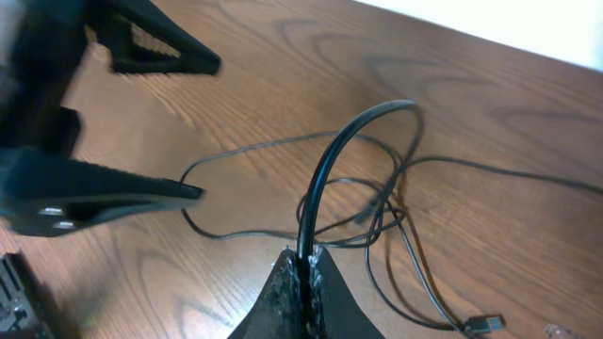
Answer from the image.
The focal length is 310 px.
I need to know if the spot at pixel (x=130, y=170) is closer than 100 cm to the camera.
yes
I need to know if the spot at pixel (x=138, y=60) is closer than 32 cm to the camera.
yes
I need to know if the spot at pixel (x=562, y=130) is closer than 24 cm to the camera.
no
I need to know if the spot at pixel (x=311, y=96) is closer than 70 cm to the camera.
yes
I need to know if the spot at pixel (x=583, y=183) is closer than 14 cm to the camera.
no
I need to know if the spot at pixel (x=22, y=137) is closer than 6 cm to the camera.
no
